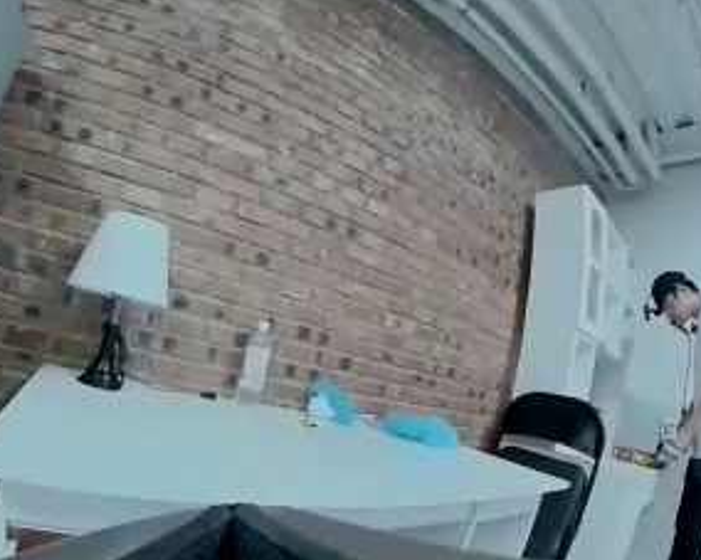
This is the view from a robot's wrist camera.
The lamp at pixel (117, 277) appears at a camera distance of 23.4 inches.
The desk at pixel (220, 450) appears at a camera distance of 19.3 inches.
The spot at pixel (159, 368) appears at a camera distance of 32.6 inches.
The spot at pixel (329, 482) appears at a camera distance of 19.4 inches.
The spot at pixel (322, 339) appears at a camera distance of 45.1 inches.
